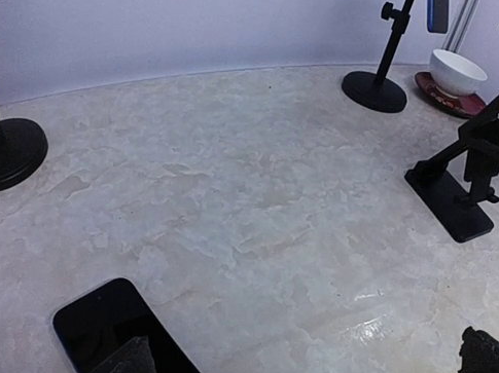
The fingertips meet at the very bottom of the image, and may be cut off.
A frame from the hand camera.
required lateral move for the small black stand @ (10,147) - left
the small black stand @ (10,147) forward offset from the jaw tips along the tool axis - 224 mm
